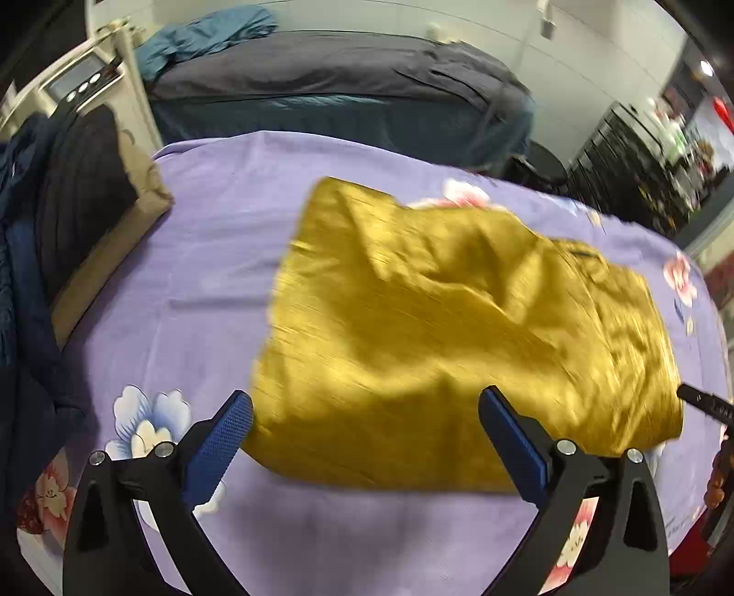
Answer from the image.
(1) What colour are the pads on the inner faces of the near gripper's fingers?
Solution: The pads are blue.
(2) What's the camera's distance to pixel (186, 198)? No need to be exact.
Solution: ~0.30 m.
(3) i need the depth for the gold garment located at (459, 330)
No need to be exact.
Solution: ~0.18 m.
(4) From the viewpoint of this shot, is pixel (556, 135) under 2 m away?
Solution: Yes.
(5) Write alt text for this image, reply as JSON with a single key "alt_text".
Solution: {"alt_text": "Wrist-camera view of a shiny gold garment lying on a purple floral sheet, with the gripper's two fingers in the foreground."}
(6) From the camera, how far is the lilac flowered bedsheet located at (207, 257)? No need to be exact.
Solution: ~0.27 m.
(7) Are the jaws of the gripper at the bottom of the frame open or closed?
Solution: The jaws are open, with a wide gap between them.
